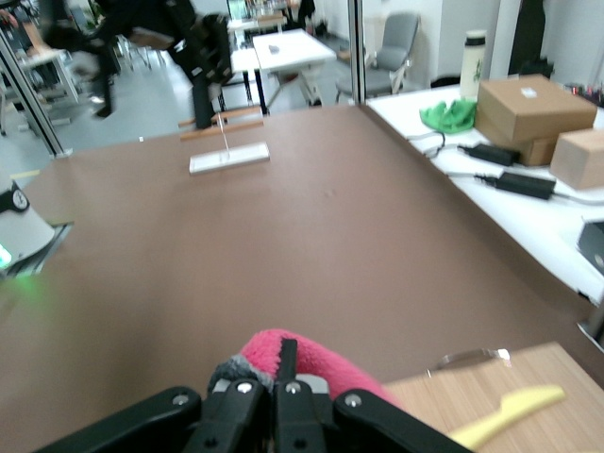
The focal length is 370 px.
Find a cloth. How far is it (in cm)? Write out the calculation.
Position in the image: (456, 118)
Edge pixels: (422, 121), (475, 113)
Apparent size = sqrt((475 - 422)**2 + (121 - 113)**2) = 54 px
Actual size ~ 15.7 cm
Distance = focal length * actual size / apparent size = 370 * 15.7 / 54 = 107.6 cm
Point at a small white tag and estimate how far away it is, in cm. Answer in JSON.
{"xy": [529, 93], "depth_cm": 92.6}
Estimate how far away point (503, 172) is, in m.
0.823
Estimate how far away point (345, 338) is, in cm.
52.2
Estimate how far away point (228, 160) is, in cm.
108.6
